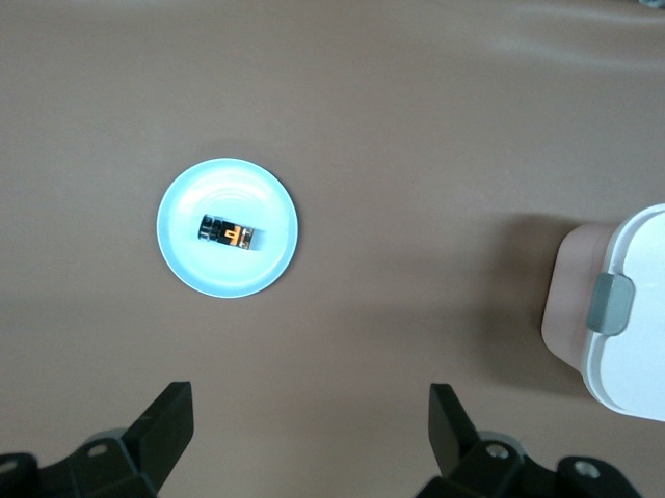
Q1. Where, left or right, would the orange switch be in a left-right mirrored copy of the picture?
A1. right

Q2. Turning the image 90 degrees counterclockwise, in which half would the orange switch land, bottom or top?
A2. bottom

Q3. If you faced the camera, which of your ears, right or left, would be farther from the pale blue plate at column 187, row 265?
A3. left

